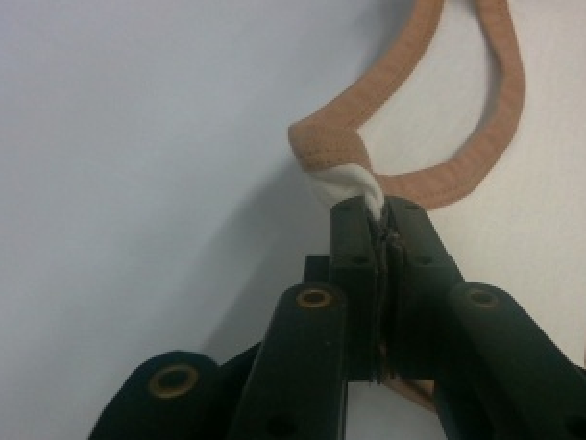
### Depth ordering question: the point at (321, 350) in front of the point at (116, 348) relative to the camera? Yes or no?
Yes

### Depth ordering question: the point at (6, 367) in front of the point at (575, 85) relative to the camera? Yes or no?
Yes

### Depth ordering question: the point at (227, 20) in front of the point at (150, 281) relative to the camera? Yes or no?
No

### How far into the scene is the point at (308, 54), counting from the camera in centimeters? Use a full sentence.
The depth at the point at (308, 54) is 18.8 cm.

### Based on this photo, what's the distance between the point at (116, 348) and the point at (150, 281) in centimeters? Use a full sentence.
The distance separating the point at (116, 348) and the point at (150, 281) is roughly 2.4 cm.

